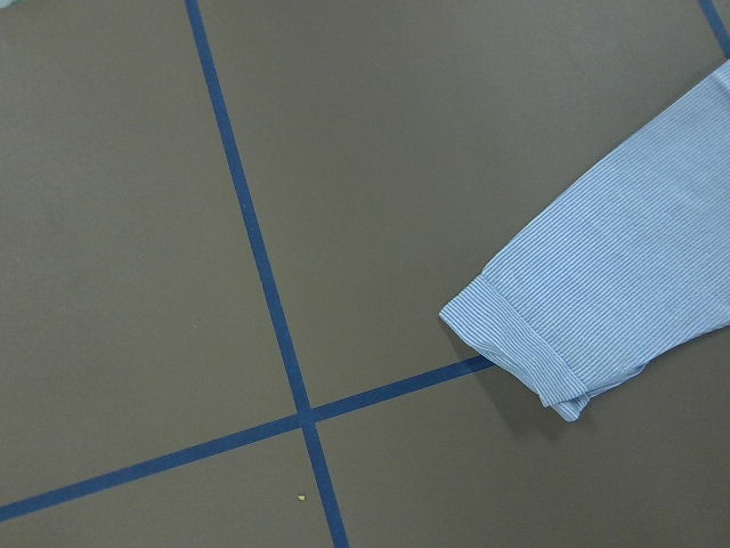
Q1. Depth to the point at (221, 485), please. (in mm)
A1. Approximately 370 mm.

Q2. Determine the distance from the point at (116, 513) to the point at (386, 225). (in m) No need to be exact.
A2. It comes to 0.28 m.

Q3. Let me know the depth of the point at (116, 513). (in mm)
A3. Close to 369 mm.

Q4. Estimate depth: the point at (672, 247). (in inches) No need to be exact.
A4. That's 15 in.

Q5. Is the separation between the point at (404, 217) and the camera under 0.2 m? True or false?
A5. False.

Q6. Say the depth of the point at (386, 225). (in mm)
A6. I'd say 402 mm.

